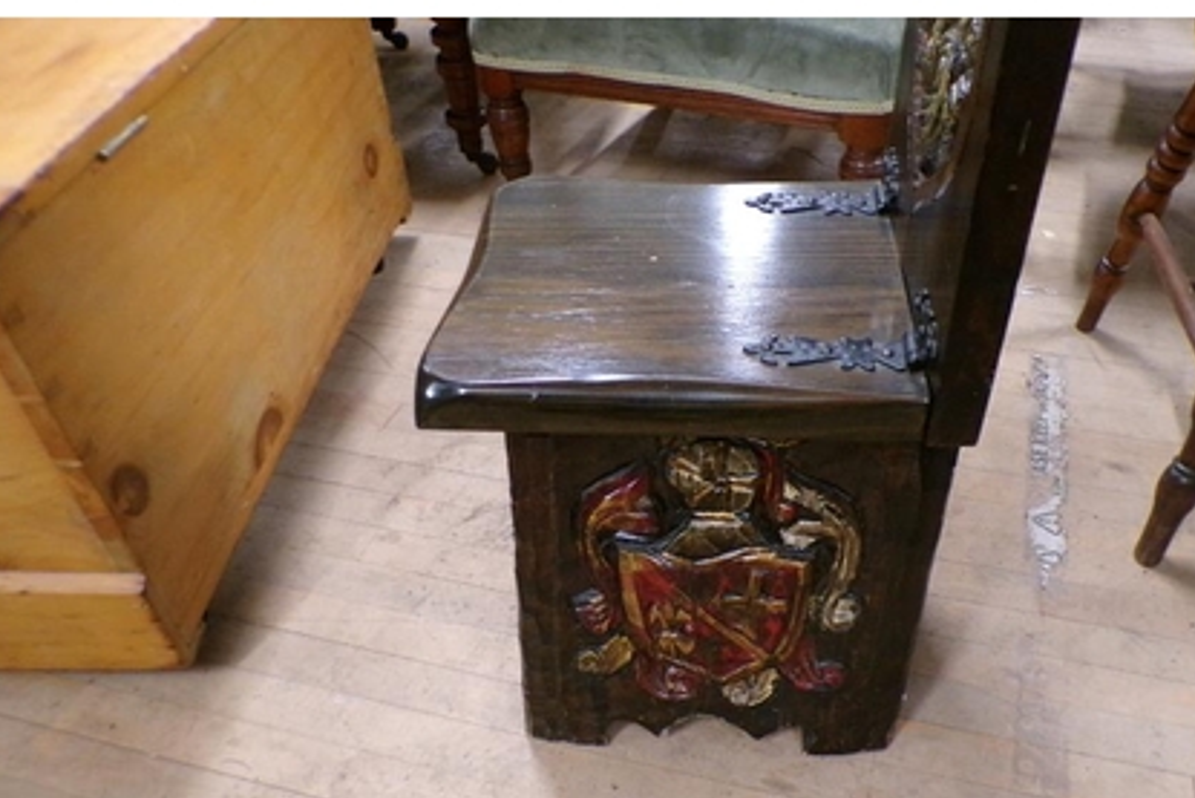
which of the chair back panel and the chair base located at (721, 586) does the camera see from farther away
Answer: The chair base
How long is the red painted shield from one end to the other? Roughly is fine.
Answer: Around 163 millimeters
